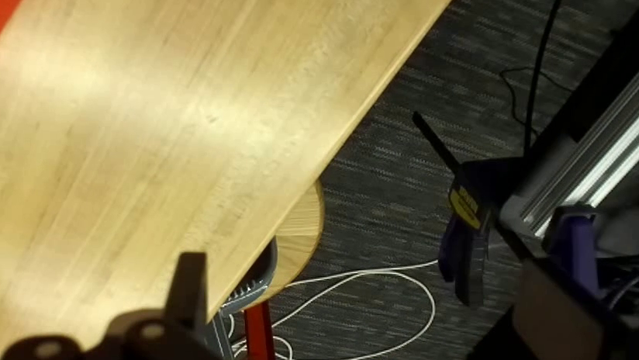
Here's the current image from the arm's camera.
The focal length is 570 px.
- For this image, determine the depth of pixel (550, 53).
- Its depth is about 139.5 centimeters.
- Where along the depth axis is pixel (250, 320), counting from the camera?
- About 122.6 centimeters from the camera.
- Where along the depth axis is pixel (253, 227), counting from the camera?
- That's 34.3 centimeters.
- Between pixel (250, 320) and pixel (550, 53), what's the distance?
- Straight line: 92.1 centimeters.
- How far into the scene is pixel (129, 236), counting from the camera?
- Its depth is about 32.7 centimeters.
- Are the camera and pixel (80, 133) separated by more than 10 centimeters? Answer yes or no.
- Yes.
